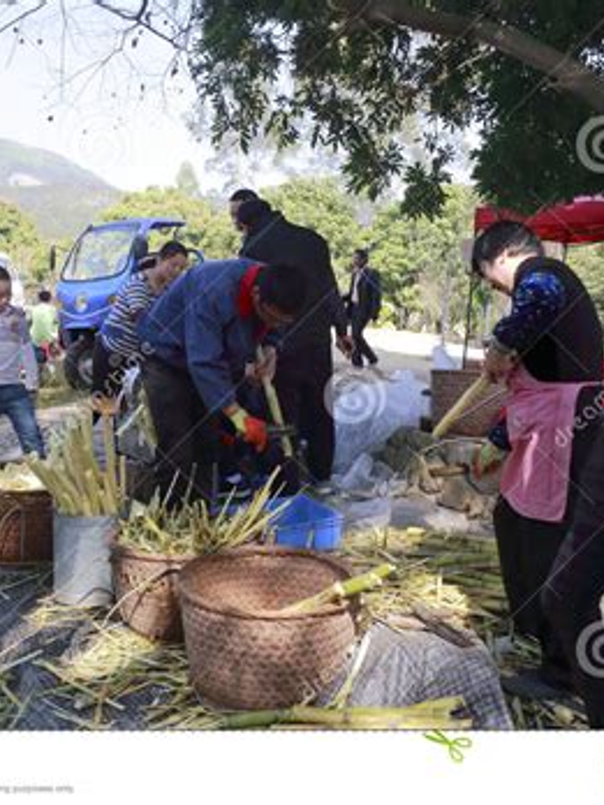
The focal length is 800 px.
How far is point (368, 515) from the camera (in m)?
4.719
